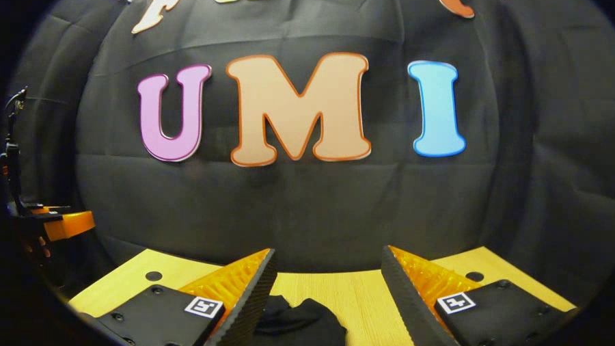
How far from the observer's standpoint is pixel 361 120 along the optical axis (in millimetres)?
523

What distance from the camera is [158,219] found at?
0.58 meters

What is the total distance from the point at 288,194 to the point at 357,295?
12.99 inches

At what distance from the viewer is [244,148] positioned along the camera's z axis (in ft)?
1.76

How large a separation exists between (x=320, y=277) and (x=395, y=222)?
10.30 inches

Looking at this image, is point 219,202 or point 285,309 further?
point 219,202

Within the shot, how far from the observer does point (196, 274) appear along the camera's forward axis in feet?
1.69

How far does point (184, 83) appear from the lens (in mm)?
510

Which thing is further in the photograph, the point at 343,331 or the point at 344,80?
the point at 344,80

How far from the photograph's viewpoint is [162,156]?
54.7cm

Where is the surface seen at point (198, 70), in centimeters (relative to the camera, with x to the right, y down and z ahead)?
(-30.3, -31.5, 50.3)

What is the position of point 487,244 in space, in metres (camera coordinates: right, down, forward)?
(0.616, 0.287, 0.555)

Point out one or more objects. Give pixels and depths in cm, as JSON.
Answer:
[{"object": "table", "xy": [369, 306], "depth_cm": 39.4}]

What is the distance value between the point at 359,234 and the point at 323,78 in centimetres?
46.4

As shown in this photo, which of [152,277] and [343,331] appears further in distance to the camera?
[152,277]

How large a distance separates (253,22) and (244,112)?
1.025ft

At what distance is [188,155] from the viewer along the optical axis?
54.5cm

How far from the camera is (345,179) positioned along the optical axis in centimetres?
54.7
